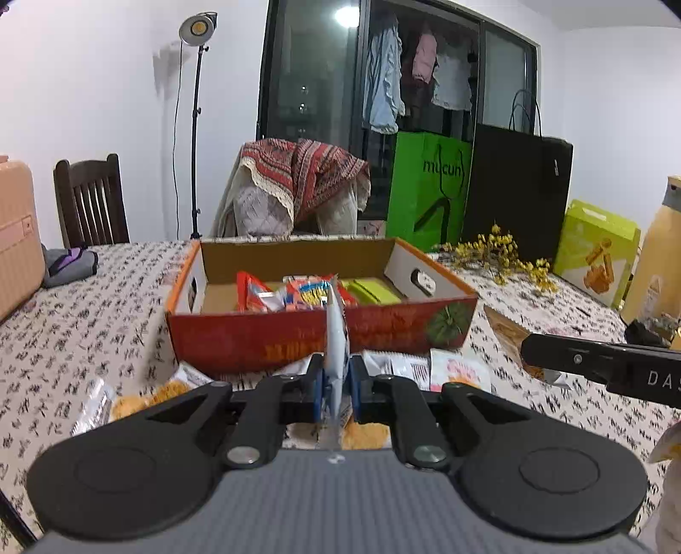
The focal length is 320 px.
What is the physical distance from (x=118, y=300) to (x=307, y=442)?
36.6 centimetres

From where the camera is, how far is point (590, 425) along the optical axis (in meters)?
0.227

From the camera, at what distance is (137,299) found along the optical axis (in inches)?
16.05

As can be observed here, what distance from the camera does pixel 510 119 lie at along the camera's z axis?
7.226 ft

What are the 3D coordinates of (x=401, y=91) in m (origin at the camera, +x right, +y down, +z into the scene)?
(0.590, -1.791, 2.548)

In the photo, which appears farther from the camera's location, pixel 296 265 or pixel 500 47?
pixel 500 47

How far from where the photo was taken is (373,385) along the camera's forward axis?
99 millimetres

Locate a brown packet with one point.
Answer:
[506,336]

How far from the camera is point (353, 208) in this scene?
1.370 m

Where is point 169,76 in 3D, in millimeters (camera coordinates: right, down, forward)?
(-958, -1175, 1329)

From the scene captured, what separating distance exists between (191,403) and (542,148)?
80.2 centimetres

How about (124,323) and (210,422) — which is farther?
(124,323)

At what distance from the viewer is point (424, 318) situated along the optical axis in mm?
326

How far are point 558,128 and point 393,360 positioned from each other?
3.017 metres

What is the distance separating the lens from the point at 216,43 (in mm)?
1350

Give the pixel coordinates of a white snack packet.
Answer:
[334,341]

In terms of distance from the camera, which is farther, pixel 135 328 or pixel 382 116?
pixel 382 116

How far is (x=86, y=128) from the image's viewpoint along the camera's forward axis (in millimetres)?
708

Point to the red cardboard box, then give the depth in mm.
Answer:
[297, 341], 293 mm

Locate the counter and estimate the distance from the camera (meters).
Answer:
[98, 307], 0.373 meters

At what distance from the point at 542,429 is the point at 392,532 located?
0.045m
